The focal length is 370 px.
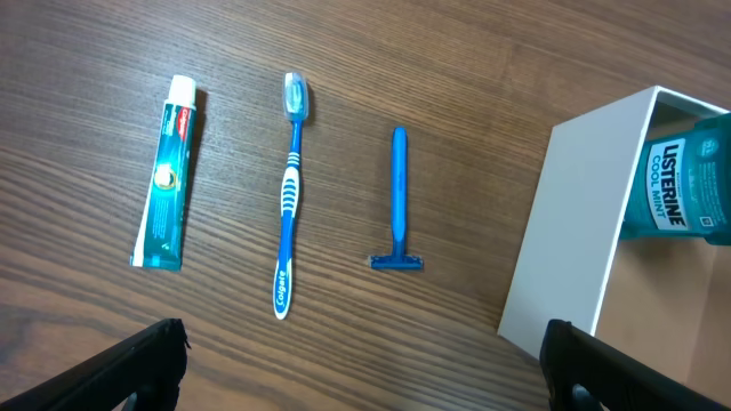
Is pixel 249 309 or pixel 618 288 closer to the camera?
pixel 249 309

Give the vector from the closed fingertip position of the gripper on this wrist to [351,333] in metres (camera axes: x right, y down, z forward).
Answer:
(-0.011, 0.068, 0.200)

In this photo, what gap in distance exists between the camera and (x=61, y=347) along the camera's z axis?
0.272 m

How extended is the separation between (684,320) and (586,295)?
0.626 feet

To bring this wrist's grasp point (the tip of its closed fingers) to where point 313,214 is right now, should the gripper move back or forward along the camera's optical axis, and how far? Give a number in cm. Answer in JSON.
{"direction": "forward", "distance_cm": 20.1}

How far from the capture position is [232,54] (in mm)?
295

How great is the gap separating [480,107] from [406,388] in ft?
0.790

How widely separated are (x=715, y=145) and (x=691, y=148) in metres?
0.014

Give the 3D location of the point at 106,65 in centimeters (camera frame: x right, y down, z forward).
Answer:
(-20.0, -10.9, 28.3)

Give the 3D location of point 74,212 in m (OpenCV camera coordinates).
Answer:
(-0.219, 0.005, 0.276)

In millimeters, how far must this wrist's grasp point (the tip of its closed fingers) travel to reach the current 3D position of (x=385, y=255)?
206

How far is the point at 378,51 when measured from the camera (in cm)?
30.8

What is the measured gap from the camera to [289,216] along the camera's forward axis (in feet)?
0.930

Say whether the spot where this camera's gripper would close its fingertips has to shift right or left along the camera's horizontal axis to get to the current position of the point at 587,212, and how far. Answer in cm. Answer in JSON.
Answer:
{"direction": "right", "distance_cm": 14.7}

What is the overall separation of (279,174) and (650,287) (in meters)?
0.336

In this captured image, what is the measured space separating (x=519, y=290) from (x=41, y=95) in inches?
15.66

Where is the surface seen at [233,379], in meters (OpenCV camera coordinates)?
(-0.102, 0.134, 0.284)

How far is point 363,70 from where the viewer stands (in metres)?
0.306

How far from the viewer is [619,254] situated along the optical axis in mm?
322

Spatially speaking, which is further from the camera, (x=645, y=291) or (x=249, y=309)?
(x=645, y=291)

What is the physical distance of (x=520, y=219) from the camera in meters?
0.315

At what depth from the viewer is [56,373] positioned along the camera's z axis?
0.890ft

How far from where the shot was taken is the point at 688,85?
1.113ft

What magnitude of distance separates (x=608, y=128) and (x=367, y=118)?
0.173m
